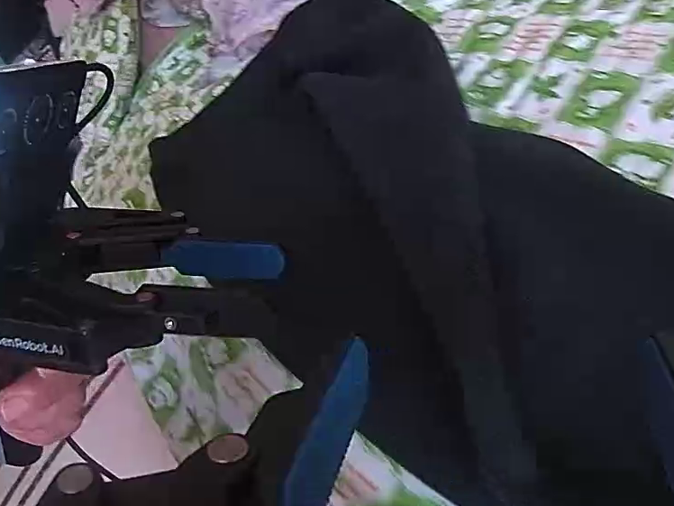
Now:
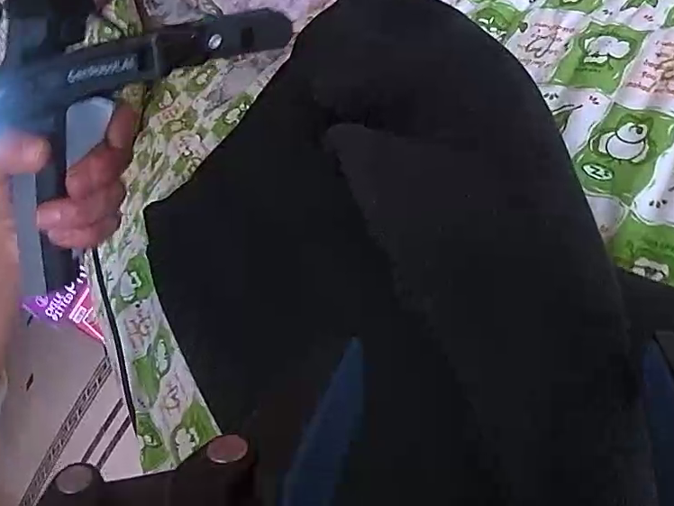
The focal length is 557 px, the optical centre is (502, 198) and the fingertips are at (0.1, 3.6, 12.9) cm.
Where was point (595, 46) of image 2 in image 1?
[485, 29]
